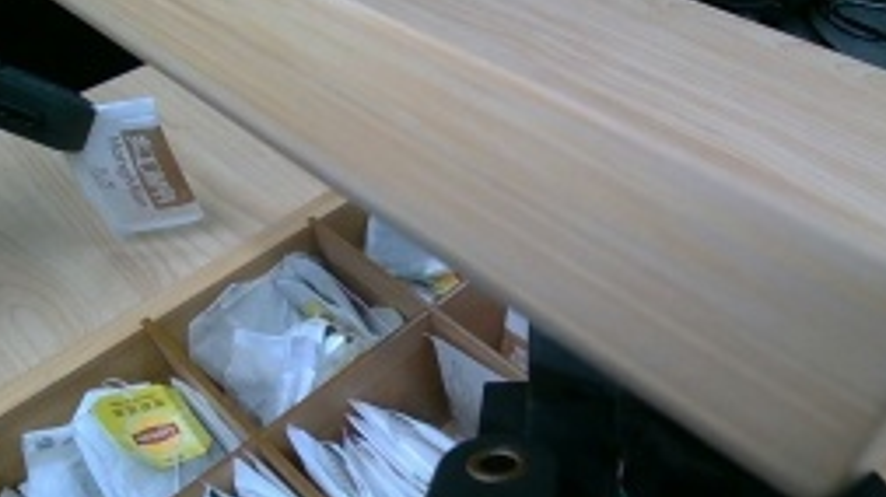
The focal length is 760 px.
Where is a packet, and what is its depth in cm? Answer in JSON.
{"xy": [127, 169], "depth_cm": 36.5}
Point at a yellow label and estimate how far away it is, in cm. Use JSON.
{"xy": [145, 414], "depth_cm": 24.6}
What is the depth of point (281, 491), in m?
0.214
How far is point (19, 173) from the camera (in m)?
0.443
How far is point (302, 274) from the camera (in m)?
0.279
